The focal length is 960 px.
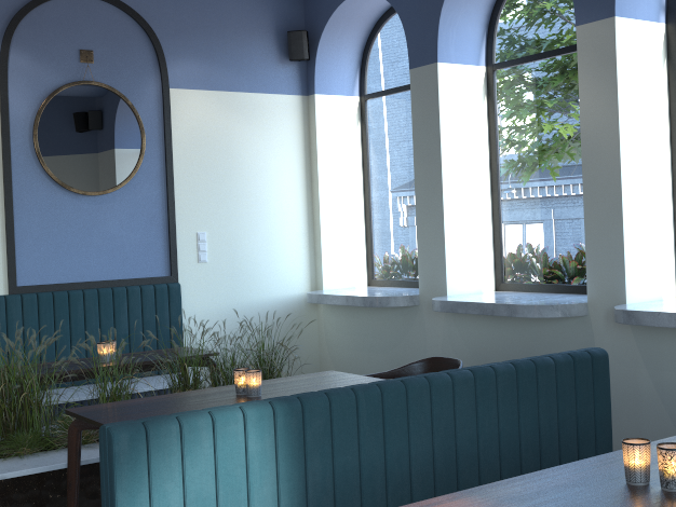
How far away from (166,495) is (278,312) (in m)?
5.18

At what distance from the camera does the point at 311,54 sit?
26.8ft

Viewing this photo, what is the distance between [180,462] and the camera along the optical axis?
293cm

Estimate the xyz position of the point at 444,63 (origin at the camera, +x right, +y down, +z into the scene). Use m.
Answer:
(0.77, -1.38, 6.88)

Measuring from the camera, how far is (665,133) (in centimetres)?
579

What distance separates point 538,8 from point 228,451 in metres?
4.69

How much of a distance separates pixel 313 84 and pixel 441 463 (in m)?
5.19

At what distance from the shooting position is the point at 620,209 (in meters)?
5.57

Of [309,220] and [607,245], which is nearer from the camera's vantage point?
[607,245]

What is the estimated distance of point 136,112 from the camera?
24.1ft

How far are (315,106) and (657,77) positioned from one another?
323cm

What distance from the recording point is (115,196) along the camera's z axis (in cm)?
727

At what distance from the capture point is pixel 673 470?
257 cm

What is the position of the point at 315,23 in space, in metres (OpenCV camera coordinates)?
(-0.19, -1.96, 8.10)

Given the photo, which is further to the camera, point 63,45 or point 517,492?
point 63,45

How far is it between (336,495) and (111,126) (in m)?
4.69

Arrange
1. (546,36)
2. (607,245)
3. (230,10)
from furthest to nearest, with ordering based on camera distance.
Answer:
(230,10)
(546,36)
(607,245)

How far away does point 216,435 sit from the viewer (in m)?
3.00

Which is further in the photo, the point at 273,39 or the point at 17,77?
the point at 273,39

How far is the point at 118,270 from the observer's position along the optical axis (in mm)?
7288

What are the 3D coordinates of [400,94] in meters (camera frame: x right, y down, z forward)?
(0.52, -1.34, 8.01)

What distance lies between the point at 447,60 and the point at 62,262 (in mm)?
3172

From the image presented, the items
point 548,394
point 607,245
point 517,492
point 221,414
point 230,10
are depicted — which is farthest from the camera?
point 230,10
